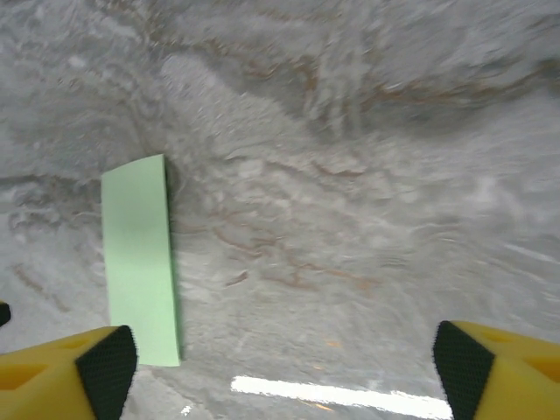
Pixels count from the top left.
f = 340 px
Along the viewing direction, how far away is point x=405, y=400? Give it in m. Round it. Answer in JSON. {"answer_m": 0.22}
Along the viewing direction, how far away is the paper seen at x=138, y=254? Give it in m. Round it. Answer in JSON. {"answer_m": 0.33}
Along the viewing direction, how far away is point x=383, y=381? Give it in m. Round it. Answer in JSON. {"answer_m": 0.23}
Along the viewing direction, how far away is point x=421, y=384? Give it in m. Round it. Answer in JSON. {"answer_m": 0.22}
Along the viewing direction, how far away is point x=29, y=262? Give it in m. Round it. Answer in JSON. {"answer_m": 0.41}
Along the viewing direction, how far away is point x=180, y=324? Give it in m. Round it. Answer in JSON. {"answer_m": 0.31}
